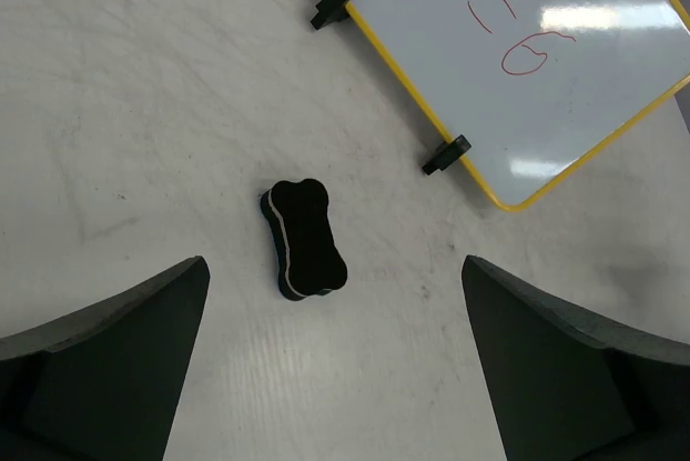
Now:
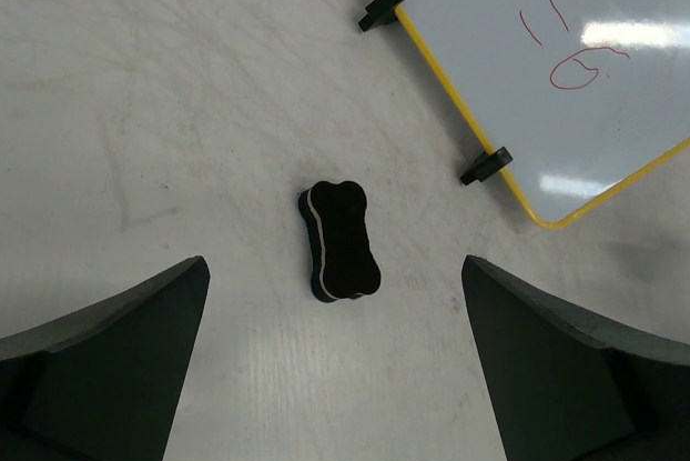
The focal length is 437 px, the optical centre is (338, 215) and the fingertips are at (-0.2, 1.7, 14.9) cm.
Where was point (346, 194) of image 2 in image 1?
[307, 192]
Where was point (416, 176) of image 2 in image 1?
[378, 169]
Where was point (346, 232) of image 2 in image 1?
[309, 229]
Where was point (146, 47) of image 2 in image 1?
[93, 58]
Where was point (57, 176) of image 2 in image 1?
[6, 194]
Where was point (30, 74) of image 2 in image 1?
out of view
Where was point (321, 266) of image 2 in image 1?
[286, 265]
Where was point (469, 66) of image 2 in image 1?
[422, 57]
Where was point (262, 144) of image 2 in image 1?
[220, 148]
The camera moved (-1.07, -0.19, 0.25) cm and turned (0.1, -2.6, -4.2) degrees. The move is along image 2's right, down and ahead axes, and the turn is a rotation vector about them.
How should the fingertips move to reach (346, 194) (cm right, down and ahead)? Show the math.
Same point in image 1: (307, 192)
Lens distortion: small
With the camera's turn undone = (307, 192) rotated by (-0.1, 2.6, 4.2) degrees = (329, 191)
Shift in x = 329 - 346 = -17 px
Pixels from centre = 329 - 338 = -9 px
Depth = (focal length * move right - pixels from centre * move ahead) / shift = (437 * (-1.07) - (-9) * 0.25) / (-17) = (-467.59 - (-2.25)) / (-17) = -465.34 / (-17) = 27.4 cm
Right of the camera = (x - centre x) * depth / focal length = (346 - 338) * 27.4 / 437 = 0.5 cm
Down from the camera = (y - centre y) * depth / focal length = (194 - 215) * 27.4 / 437 = -1.3 cm
Offset = (right, down, depth) - fingertips = (0.5, -1.3, 27.4) - (-0.2, 1.7, 14.9) = (0.7, -3.0, 12.5) cm
Would the fingertips close on that exact spot? no
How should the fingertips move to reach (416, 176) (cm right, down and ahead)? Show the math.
Same point in image 1: (378, 169)
Lens distortion: small
With the camera's turn undone = (378, 169) rotated by (-0.1, 2.6, 4.2) degrees = (401, 173)
Shift in x = 401 - 416 = -15 px
Pixels from centre = 401 - 338 = 63 px
Depth = (focal length * move right - pixels from centre * move ahead) / shift = (437 * (-1.07) - 63 * 0.25) / (-15) = (-467.59 - 15.75) / (-15) = -483.34 / (-15) = 32.2 cm
Right of the camera = (x - centre x) * depth / focal length = (416 - 338) * 32.2 / 437 = 5.7 cm
Down from the camera = (y - centre y) * depth / focal length = (176 - 215) * 32.2 / 437 = -2.9 cm
Offset = (right, down, depth) - fingertips = (5.7, -2.9, 32.2) - (-0.2, 1.7, 14.9) = (5.9, -4.6, 17.3) cm
Would the fingertips close on that exact spot? no
